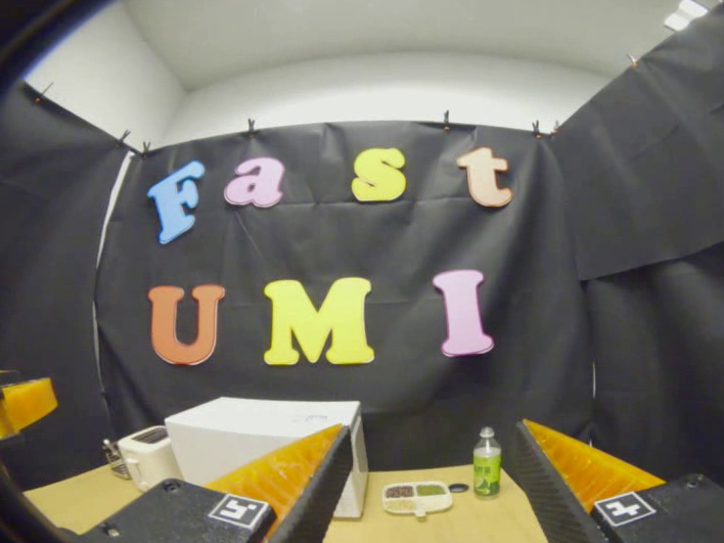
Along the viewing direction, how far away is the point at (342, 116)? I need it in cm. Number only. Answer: 132.9
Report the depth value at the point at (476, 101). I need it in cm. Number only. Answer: 132.5
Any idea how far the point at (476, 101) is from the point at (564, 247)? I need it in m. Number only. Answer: 0.945
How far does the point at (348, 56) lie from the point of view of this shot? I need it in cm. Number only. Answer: 155.5
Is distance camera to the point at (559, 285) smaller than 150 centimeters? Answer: yes
